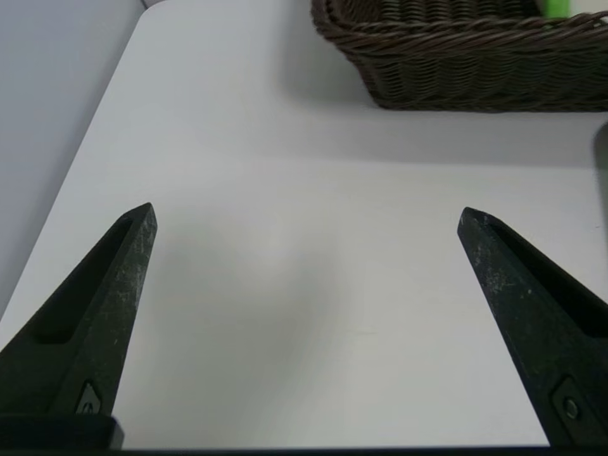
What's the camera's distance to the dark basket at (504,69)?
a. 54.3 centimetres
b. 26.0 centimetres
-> b. 26.0 centimetres
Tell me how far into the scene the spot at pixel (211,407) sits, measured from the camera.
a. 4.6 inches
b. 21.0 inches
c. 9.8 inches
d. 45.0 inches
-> c. 9.8 inches
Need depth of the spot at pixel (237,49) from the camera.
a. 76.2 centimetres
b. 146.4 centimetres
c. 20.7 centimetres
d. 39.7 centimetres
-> d. 39.7 centimetres
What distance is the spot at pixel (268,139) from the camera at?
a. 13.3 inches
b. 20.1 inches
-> a. 13.3 inches
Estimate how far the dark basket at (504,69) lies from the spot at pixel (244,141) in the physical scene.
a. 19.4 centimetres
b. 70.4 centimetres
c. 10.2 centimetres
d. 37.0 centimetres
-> a. 19.4 centimetres
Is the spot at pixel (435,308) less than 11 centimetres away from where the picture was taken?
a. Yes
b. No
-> b. No
